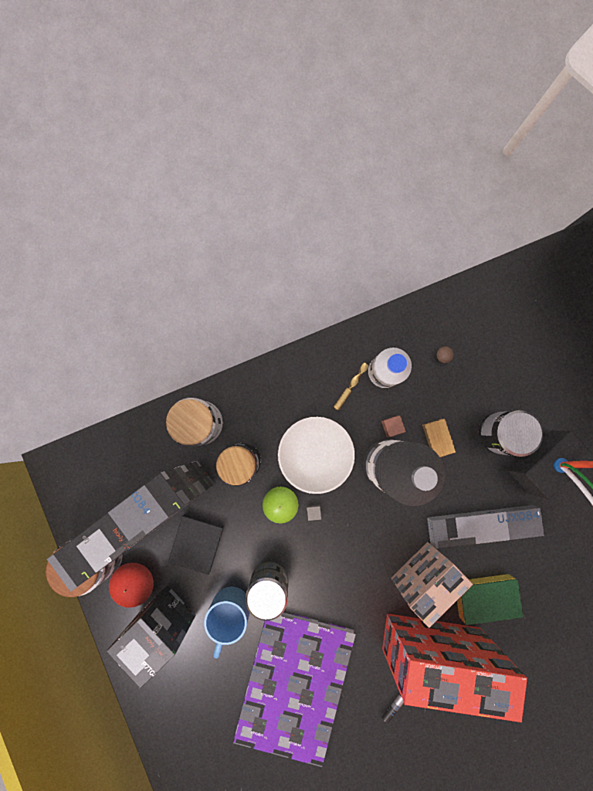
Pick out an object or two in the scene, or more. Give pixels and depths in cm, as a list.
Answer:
- battery [393, 709]: 104.3 cm
- sponge [490, 600]: 102.7 cm

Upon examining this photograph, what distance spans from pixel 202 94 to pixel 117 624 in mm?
1538

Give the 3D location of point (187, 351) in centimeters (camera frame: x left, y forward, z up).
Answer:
(32.6, 181.3, 13.0)

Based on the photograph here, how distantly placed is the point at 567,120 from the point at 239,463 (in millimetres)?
1602

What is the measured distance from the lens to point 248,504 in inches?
42.34

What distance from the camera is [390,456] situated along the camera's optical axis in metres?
0.844

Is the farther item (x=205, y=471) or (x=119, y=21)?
(x=119, y=21)

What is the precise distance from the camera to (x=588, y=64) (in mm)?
1390

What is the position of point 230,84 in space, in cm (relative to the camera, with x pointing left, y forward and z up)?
(20.2, 185.8, 94.9)

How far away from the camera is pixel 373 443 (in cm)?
108.2

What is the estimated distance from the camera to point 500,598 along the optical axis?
3.372 feet

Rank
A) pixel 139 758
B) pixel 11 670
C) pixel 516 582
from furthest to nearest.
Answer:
pixel 139 758
pixel 516 582
pixel 11 670

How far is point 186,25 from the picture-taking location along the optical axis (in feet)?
6.129

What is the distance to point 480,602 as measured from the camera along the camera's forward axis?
102.7cm

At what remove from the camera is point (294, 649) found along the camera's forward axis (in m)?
1.040

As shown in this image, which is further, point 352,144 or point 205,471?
point 352,144

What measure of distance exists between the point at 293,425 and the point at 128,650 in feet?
1.417

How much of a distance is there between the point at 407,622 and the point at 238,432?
0.434 m
